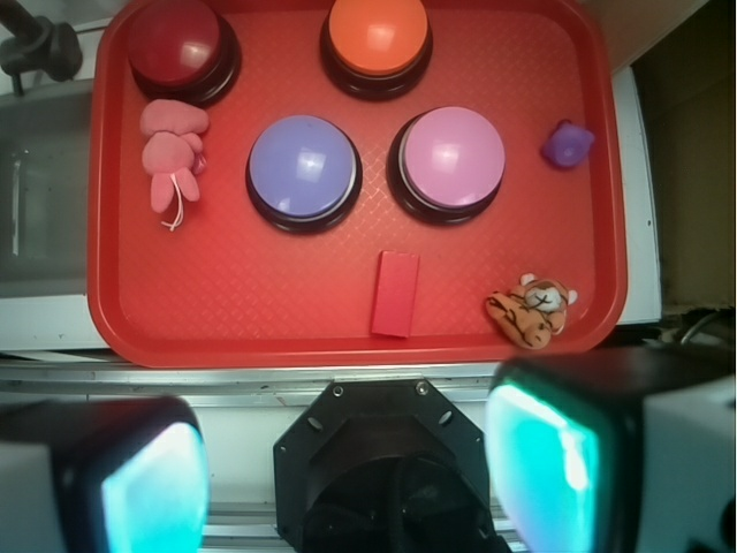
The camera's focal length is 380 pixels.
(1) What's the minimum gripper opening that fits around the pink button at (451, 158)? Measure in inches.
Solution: 2.9 in.
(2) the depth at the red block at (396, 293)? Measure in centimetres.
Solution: 27.9 cm.
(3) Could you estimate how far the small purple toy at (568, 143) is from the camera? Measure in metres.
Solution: 0.275 m.
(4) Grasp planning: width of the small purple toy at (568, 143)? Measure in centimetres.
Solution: 3.2 cm.
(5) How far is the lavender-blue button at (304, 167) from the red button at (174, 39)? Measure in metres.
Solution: 0.138 m.
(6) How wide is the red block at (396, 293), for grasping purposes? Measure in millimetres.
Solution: 30 mm.
